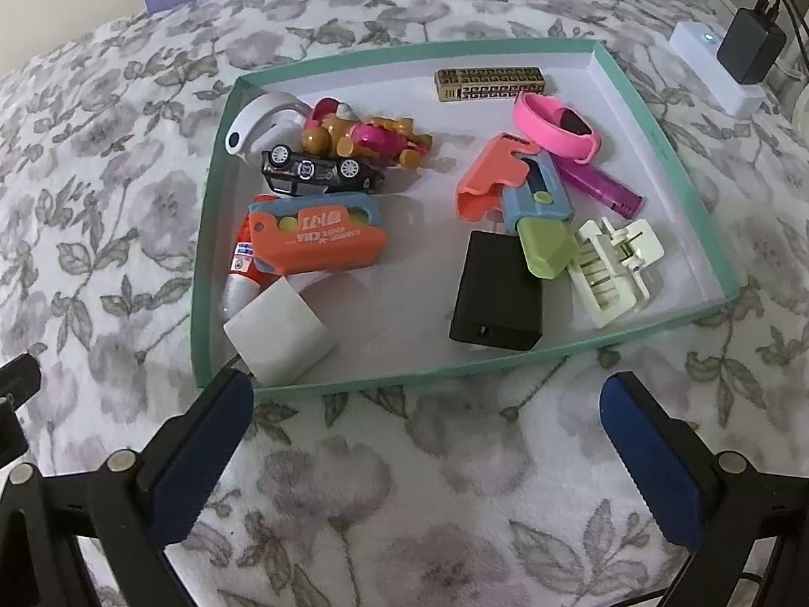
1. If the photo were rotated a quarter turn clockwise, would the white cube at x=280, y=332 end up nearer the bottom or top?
top
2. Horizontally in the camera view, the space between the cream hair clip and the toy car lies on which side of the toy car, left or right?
right
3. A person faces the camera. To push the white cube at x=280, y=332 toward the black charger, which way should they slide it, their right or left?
left
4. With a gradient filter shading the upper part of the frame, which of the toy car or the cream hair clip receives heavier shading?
the toy car
